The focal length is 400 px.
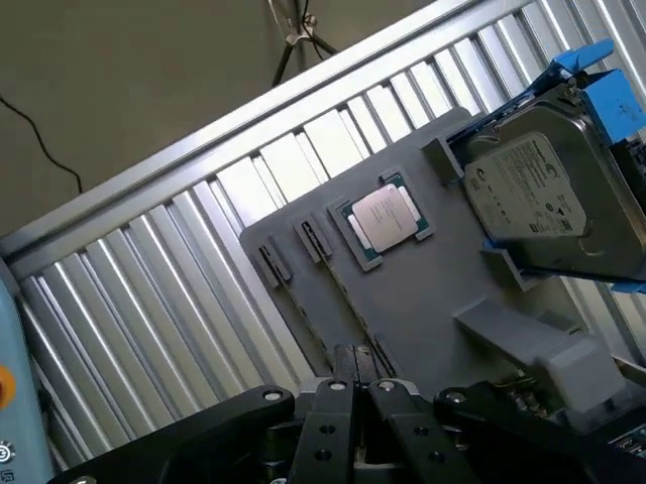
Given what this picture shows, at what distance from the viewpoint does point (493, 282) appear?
317 millimetres

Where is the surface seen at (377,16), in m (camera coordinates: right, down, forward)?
(0.155, -0.653, 1.117)

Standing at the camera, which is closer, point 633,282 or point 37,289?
point 633,282

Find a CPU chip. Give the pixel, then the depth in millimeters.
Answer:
[386, 218], 300 millimeters

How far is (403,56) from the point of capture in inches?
12.58

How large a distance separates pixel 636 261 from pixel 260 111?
264 millimetres

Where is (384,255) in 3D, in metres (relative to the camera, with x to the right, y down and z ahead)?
(0.049, 0.007, 0.316)

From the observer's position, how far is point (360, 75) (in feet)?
1.049

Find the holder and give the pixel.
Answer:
[404, 304]

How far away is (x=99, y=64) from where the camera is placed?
1.179m

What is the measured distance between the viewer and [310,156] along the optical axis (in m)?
0.322

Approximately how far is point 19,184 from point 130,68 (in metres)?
0.486

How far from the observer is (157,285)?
325 millimetres

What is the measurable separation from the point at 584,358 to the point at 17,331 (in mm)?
353

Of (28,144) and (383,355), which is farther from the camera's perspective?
(28,144)

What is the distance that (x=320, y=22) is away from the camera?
112.2 cm

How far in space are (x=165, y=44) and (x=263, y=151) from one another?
108.9 cm

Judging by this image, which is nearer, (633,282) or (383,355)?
(633,282)

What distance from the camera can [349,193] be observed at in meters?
0.314
